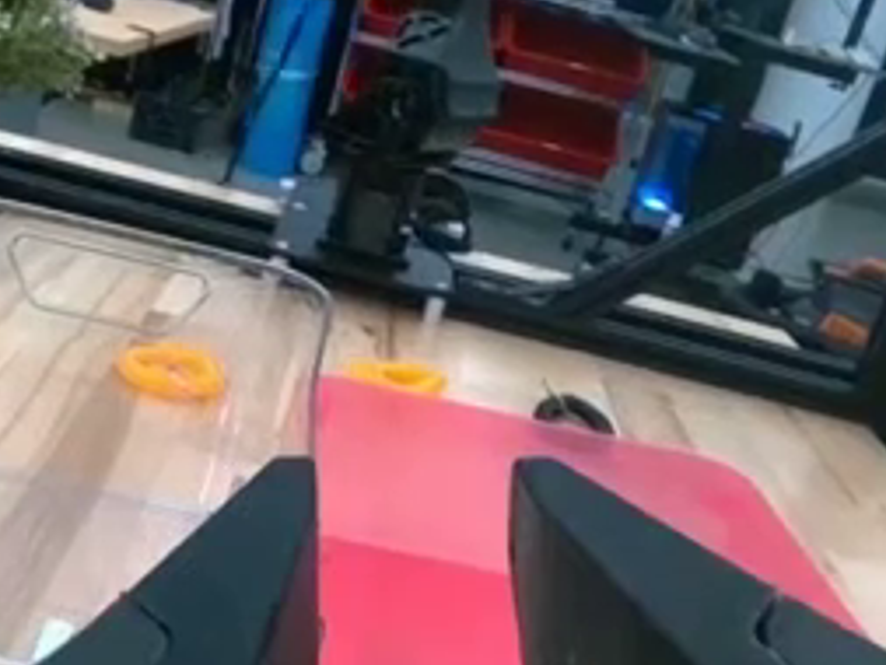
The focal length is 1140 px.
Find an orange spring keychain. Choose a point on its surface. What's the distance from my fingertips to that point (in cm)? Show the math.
Where the fingertips would meet: pixel (423, 516), depth: about 11.0 cm
Orange spring keychain: pixel (173, 372), depth: about 57.5 cm
Forward = object depth - fingertip depth = 57.5 - 11.0 = 46.5 cm
Right of the fingertips: about -8.3 cm
Down from the fingertips: about 0.8 cm
Distance = sqrt(forward^2 + right^2 + down^2) = sqrt(46.5^2 + (-8.3)^2 + 0.8^2) = 47.2 cm
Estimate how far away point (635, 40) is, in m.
3.650
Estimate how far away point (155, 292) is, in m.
0.679
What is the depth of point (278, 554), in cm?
8.3
